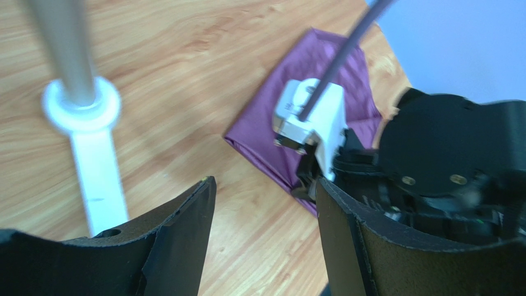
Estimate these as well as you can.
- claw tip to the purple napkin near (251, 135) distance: 206mm
